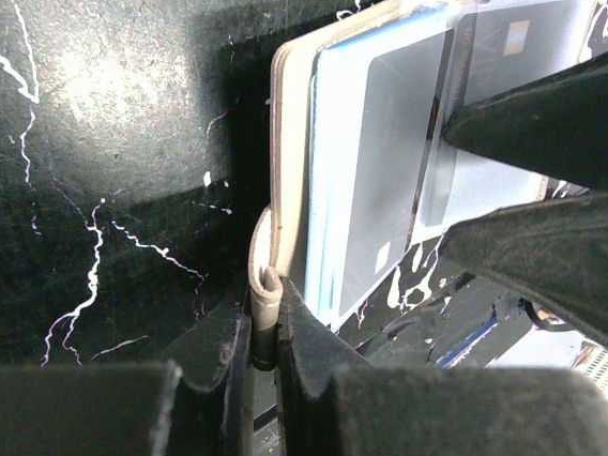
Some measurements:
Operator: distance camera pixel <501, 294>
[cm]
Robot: 34.9
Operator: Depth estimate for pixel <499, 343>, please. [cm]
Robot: 39.4
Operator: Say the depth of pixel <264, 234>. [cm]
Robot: 12.4
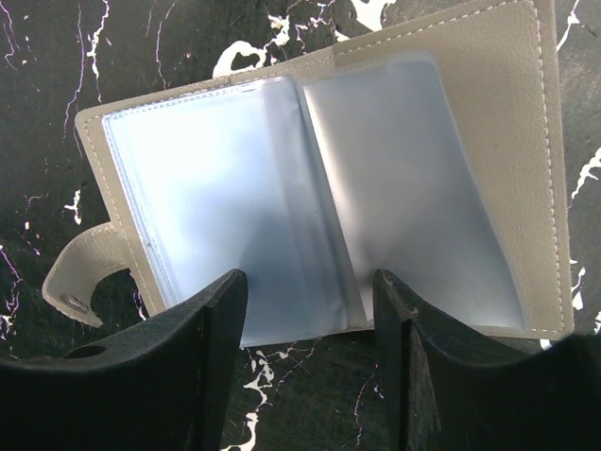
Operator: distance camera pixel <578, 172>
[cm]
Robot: 12.5
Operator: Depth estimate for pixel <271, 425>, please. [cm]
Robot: 19.3
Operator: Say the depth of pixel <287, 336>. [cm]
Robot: 16.3
